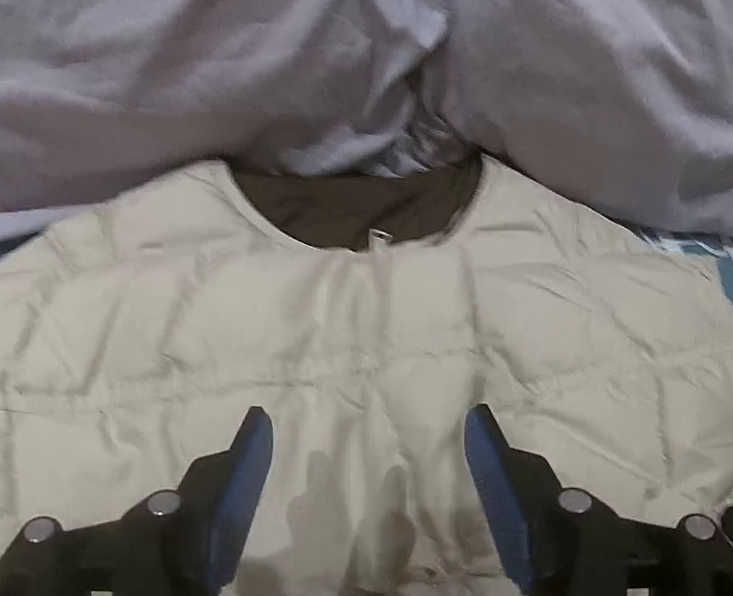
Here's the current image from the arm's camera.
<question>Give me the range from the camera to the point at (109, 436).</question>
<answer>Approximately 19.7cm.</answer>
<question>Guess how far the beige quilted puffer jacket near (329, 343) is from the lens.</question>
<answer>Approximately 24.5cm.</answer>
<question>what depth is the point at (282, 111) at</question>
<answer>Approximately 27.4cm.</answer>
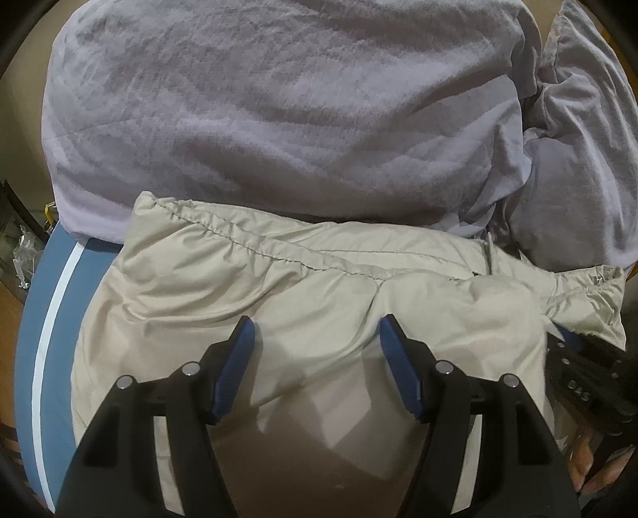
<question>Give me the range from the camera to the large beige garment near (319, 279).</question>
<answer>Approximately 13.5cm.</answer>
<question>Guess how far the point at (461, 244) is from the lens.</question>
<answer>Approximately 17.4cm.</answer>
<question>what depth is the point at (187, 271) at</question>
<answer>Approximately 12.5cm.</answer>
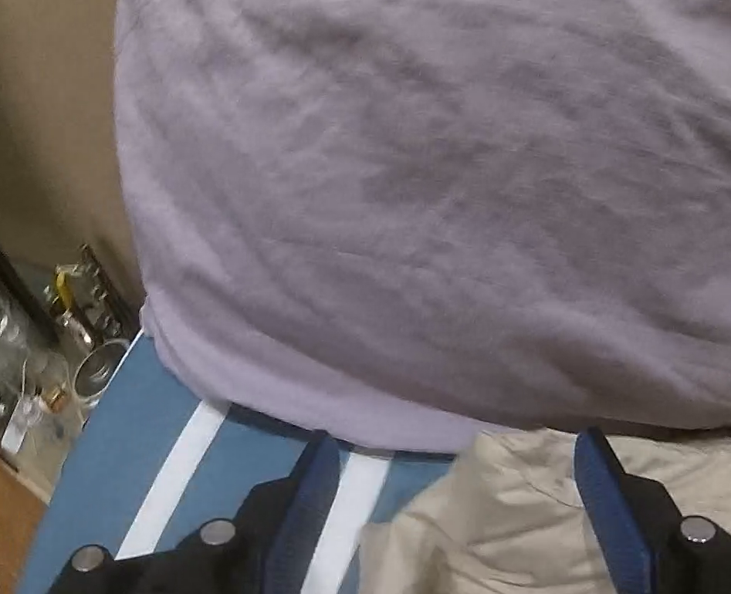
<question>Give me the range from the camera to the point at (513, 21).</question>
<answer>Approximately 15.3cm.</answer>
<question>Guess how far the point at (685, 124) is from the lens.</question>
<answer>Approximately 14.4cm.</answer>
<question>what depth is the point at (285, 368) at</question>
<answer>Approximately 30.7cm.</answer>
